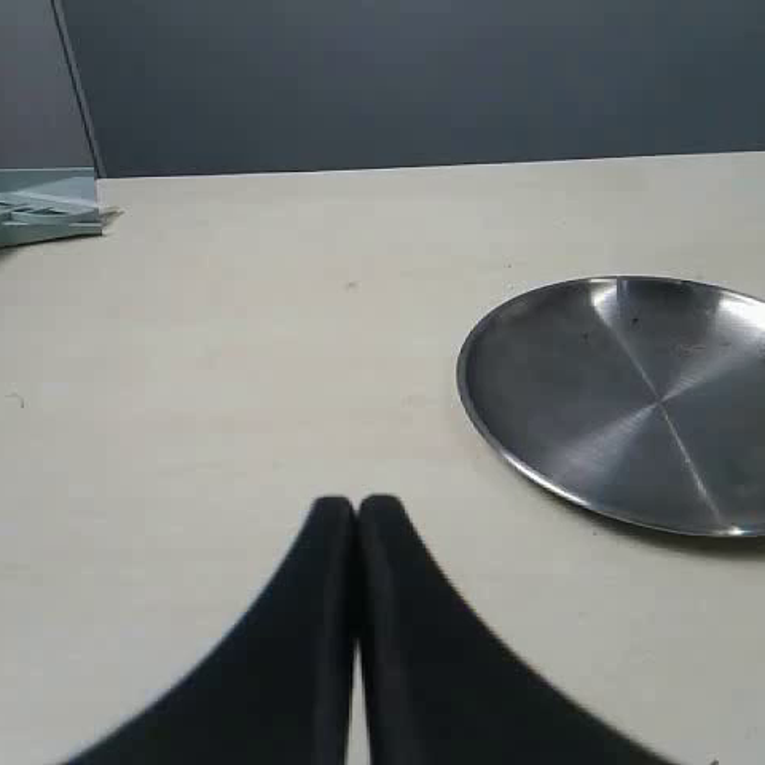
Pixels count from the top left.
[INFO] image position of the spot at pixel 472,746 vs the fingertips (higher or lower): Lower
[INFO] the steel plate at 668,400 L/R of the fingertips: Right
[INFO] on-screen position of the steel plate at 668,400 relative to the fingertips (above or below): Above
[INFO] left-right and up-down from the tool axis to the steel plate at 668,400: Right 0.160 metres, then down 0.093 metres
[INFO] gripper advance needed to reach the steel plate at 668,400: 0.261 metres
